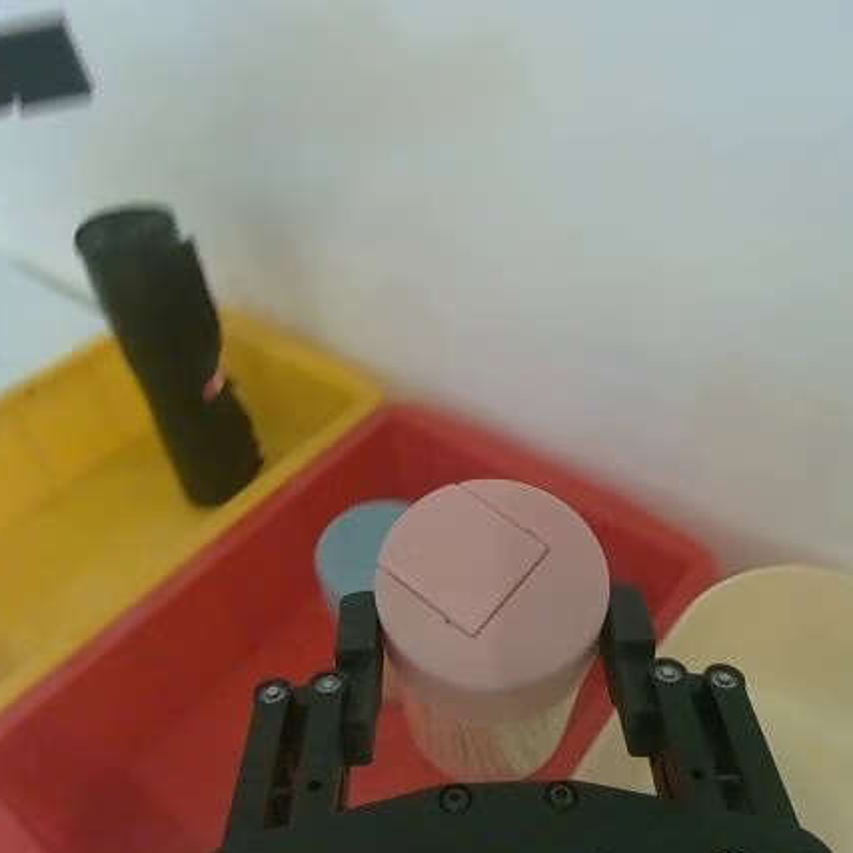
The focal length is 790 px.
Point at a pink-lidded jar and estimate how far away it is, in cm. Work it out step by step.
Location: (492, 578)
Edges: (384, 630), (600, 630)
Size in pixels = 600 − 384 = 216 px
True size ≈ 4.3 cm
Distance from the camera = focal length × true size ÷ size in pixels = 790 × 4.3 ÷ 216 = 15.7 cm
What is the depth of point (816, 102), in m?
0.23
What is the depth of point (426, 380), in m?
0.41
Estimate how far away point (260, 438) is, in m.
0.47
